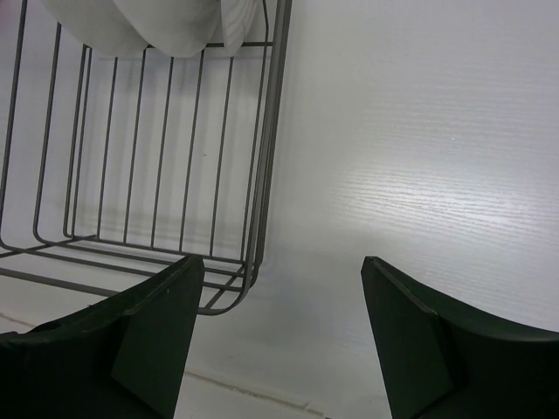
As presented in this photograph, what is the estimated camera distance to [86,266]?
14.07 inches

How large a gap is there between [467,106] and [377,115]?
0.071m

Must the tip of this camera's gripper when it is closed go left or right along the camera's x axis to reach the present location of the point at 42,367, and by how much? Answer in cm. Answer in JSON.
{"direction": "left", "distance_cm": 3.4}

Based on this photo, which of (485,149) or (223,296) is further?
(223,296)

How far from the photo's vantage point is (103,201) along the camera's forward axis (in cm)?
35.4

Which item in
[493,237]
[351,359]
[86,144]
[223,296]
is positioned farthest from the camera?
[86,144]

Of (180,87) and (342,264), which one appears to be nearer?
(342,264)

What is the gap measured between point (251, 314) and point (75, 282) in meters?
0.198

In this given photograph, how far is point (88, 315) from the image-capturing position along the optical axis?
8.2 centimetres

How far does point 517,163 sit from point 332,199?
14.7 centimetres

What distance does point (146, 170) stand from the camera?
342mm

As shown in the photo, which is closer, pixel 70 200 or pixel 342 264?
pixel 342 264

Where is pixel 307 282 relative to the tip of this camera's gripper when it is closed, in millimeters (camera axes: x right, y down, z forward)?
(21, 39, 152)

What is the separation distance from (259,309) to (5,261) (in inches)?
11.91

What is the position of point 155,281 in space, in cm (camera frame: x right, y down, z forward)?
(-4.1, 2.2, 10.8)

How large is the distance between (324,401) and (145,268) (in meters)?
0.208

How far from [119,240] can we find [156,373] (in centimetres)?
28.6

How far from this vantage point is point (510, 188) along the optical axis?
0.873ft

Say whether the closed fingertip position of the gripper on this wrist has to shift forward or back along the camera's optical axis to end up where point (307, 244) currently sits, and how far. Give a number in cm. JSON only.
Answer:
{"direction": "forward", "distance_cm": 15.3}

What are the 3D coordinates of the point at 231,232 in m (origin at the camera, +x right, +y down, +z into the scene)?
(-0.051, 0.018, 0.318)

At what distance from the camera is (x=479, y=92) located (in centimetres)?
27.3

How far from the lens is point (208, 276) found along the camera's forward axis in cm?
32.2

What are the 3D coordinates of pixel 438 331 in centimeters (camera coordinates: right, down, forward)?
(3.4, 2.7, 7.7)

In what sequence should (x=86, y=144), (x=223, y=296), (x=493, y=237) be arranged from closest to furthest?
(x=493, y=237) → (x=223, y=296) → (x=86, y=144)

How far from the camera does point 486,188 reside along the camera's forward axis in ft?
0.885

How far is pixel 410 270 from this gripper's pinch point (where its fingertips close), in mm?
171

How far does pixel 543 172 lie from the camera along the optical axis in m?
0.261
